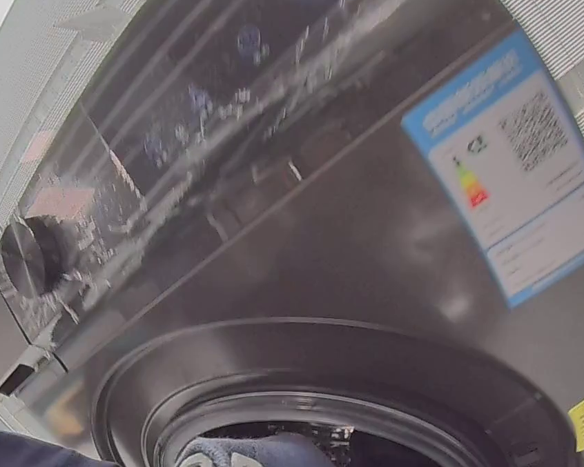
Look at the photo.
1. How far off is the spot at (397, 287) from whoever took this picture, in meters?
0.182 metres
2. distance camera the spot at (282, 323)
(in meters)
0.204 metres
3. depth from camera for the spot at (432, 201)
(in meters)
0.162 metres
4. The spot at (476, 252) and the spot at (253, 54): which of them is farther from the lens?
The spot at (476, 252)
